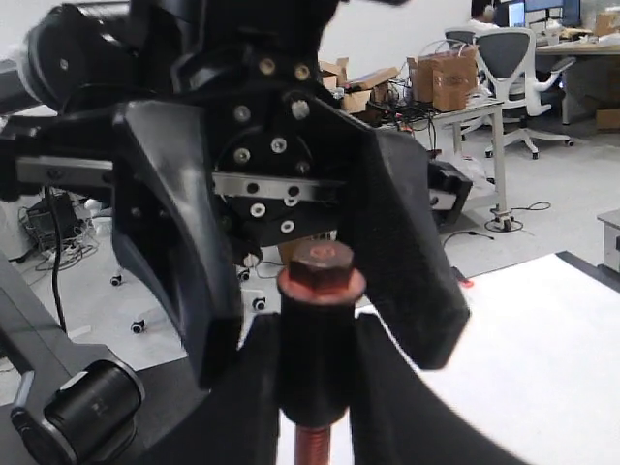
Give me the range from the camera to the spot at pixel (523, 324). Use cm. 65.9 centimeters.
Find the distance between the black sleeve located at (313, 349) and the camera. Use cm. 10.3 centimeters.
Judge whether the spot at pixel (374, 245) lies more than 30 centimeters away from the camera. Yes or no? No.
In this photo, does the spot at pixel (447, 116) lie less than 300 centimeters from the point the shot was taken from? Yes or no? Yes.
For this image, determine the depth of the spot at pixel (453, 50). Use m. 2.425 meters.
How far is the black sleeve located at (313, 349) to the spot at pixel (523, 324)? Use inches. 25.2 inches.
